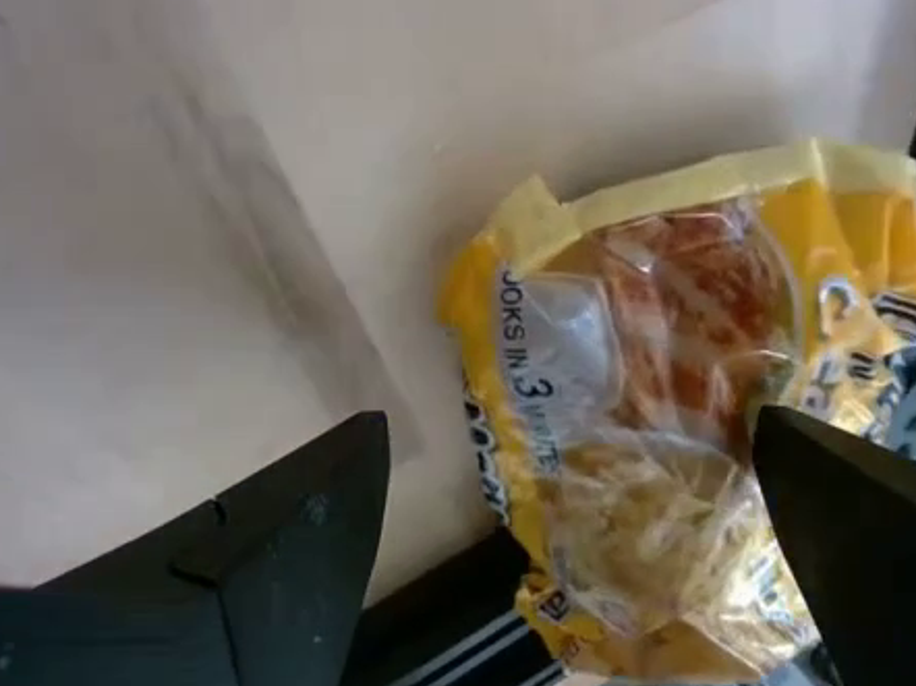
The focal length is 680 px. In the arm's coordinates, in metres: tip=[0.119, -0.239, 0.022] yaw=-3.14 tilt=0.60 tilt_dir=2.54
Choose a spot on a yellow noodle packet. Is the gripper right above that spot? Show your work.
Yellow noodle packet: pixel (697, 440)
Spot straight below the gripper: (588, 444)
Error right in the image ≈ 0.017 m
Error up in the image ≈ 0.000 m
Image right, in the arm's axes = (cos(yaw), sin(yaw)) = (cos(-3.14), sin(-3.14)) = (-1.000, -0.002)
Image up, in the arm's axes = (-sin(yaw), cos(yaw)) = (0.002, -1.000)
Move = error right · image right + error up · image up = 0.017 · (-1.000, -0.002) + 0.000 · (0.002, -1.000) = (-0.017, 0.000) m
Target = tip + move = (0.119, -0.239) + (-0.017, 0.000) = (0.102, -0.239) m
Length of the move = √((-0.017)² + 0.000²) = 0.017 m
Lined up (within 0.02 m)? 0.017 < 0.02, so yes
